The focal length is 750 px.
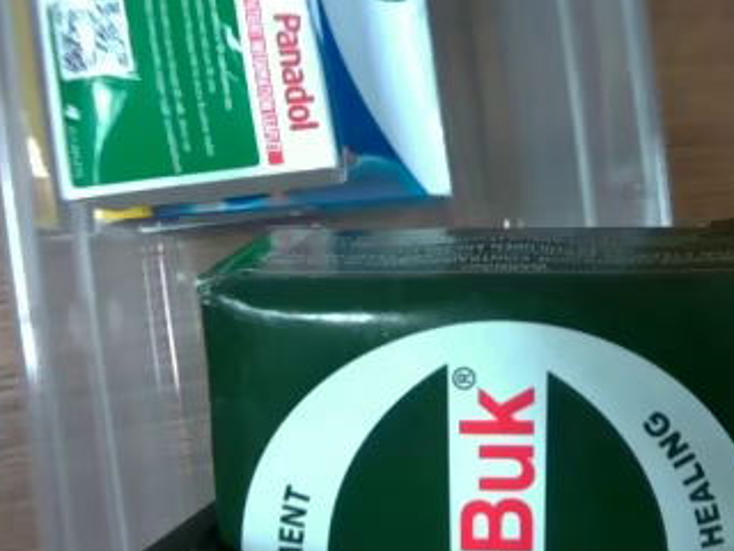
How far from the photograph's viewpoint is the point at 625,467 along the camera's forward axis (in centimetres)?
7.5

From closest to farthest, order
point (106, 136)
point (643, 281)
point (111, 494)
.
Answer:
point (643, 281) < point (106, 136) < point (111, 494)

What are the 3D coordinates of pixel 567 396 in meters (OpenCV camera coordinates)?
(0.021, 0.012, 0.074)

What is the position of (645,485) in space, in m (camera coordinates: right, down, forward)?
(0.029, 0.022, 0.075)

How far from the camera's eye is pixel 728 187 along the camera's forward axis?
0.865ft

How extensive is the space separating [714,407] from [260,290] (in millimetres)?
48

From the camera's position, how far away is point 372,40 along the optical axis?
17.4cm

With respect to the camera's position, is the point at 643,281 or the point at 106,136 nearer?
the point at 643,281

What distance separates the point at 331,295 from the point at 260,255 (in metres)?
0.013

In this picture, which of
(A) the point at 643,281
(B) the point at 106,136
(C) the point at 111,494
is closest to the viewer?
(A) the point at 643,281

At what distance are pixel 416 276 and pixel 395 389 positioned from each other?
12 mm

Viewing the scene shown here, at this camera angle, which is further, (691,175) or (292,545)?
(691,175)

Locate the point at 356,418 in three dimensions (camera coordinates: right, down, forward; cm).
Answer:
(-0.1, 1.5, 7.9)

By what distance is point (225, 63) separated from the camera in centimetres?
14.8

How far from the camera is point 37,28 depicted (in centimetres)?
15.3

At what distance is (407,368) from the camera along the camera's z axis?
77mm

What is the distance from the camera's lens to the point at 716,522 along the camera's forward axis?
74 millimetres

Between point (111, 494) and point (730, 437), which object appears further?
point (111, 494)

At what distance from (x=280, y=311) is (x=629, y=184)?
0.122 m

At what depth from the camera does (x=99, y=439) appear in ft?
0.817

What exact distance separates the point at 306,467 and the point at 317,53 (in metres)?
0.094

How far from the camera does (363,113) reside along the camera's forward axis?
0.573 ft

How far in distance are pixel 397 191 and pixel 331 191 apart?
0.60 inches
